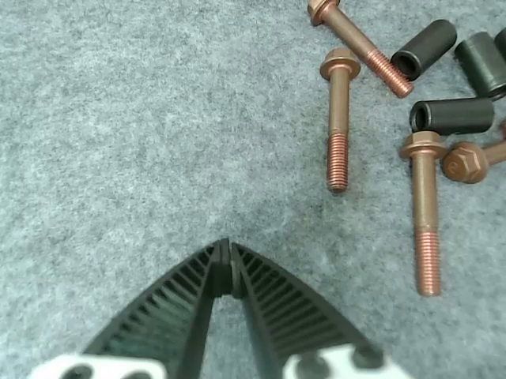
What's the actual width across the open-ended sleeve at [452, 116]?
1.6 centimetres
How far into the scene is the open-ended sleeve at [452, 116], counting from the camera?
17.2 centimetres
